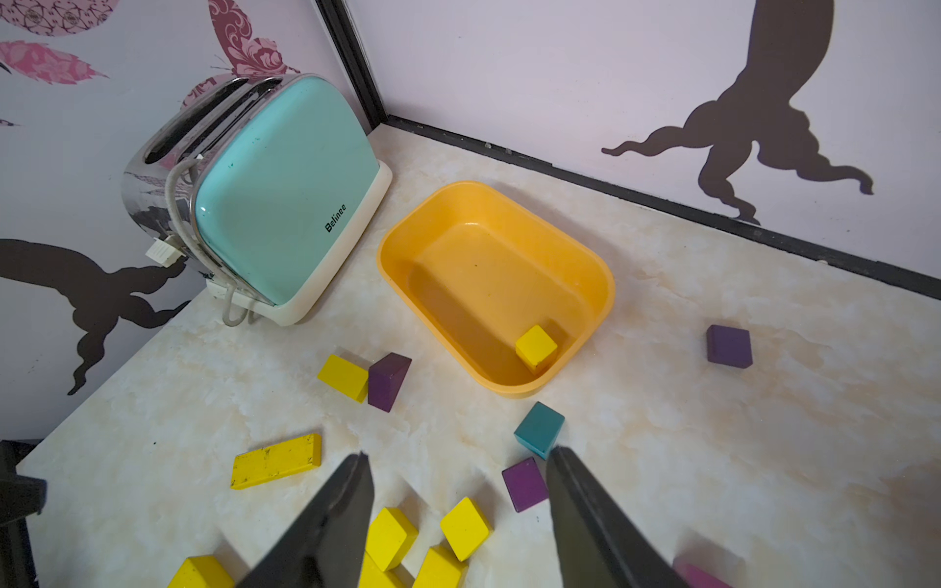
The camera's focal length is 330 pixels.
### Sweeping across the picture rightward, which of the yellow cube at (465, 525) or the yellow block at (289, 458) gets touched first?
The yellow block.

### If this photo were rotated 90 degrees clockwise, would the yellow block at (289, 458) end up below or above the yellow cube at (465, 525)?
Above.

### In image coordinates where y increases downward, which object has the bigger y value: the green block at (537, 431) or the yellow cube at (465, 525)?
The yellow cube.

